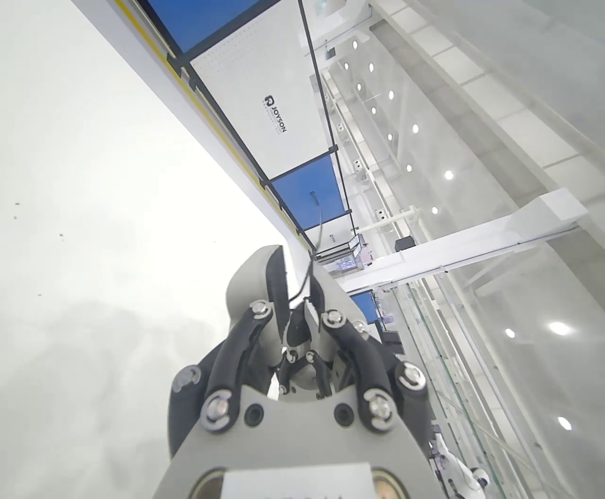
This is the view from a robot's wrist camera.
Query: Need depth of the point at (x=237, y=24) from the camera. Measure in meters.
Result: 1.47
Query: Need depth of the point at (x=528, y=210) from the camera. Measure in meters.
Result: 2.56
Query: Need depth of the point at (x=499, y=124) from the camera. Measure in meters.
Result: 2.73
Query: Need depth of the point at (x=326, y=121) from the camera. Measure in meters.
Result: 2.13
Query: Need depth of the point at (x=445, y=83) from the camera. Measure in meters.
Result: 3.43
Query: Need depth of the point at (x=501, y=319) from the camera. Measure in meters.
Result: 3.76
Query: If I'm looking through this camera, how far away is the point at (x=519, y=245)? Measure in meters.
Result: 2.78
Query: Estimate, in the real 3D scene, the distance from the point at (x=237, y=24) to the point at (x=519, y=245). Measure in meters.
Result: 3.91
